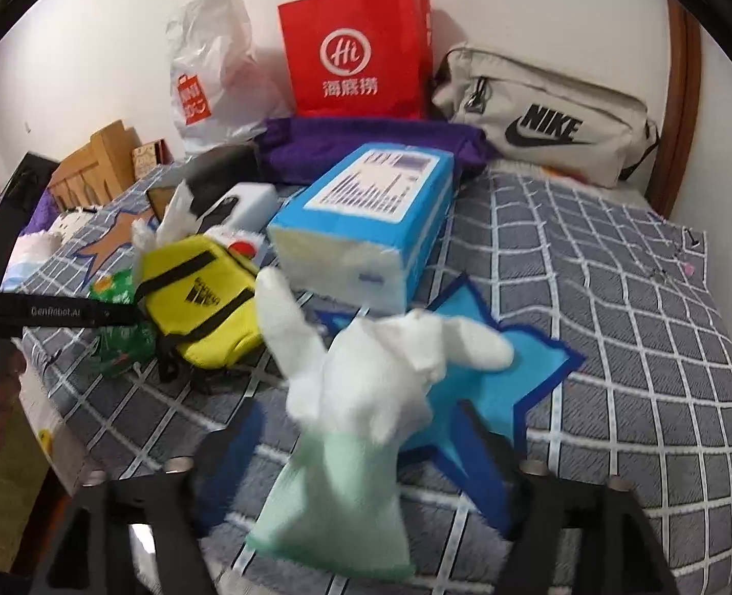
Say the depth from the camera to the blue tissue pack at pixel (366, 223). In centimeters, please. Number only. 17.7
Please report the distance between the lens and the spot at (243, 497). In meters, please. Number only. 0.121
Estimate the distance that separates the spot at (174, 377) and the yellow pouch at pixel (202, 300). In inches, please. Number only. 2.1
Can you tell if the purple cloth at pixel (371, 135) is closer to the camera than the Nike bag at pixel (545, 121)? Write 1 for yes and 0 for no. 0
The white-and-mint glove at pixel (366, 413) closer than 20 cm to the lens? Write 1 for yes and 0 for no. 1
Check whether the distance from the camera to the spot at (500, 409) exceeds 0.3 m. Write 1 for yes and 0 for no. 0
